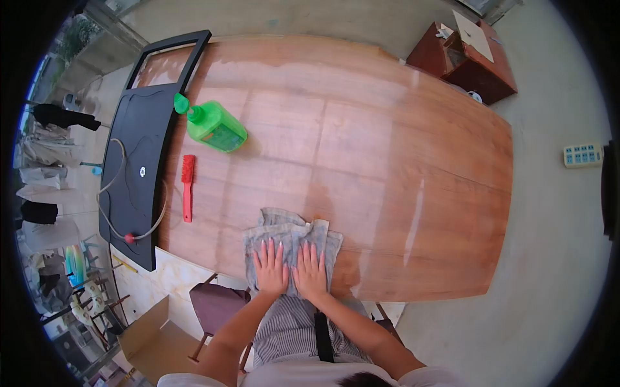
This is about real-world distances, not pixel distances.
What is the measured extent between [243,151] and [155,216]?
15.46 inches

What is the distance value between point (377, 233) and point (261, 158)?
0.394m

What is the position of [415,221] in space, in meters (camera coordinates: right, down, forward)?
(0.301, 0.091, 0.543)

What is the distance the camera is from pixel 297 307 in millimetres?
525

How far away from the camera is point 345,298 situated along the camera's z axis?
1.820 ft

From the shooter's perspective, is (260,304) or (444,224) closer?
(260,304)

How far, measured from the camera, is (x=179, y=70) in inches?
18.62

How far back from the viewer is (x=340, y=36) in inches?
48.52

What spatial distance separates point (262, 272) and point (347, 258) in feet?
0.818

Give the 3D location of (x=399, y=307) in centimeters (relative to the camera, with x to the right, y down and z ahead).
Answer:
(67.3, 92.6, 128.8)

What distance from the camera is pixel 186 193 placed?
0.525 m

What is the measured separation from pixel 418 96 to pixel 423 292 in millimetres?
679

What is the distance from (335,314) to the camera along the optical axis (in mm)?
436

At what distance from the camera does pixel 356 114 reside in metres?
0.541

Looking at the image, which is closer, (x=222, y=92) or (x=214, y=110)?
(x=214, y=110)

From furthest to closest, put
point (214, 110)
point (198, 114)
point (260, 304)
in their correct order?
point (260, 304) → point (214, 110) → point (198, 114)

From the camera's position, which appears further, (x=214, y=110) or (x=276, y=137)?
(x=276, y=137)

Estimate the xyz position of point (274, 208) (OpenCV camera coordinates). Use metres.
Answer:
(-0.114, 0.047, 0.541)

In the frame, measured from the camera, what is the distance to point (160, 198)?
53.6 centimetres

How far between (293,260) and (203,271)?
1.363 metres

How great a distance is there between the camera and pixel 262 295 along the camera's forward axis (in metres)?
0.443

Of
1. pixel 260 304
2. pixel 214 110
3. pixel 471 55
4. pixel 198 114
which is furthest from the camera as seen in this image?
pixel 471 55

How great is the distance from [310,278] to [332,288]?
8.6cm
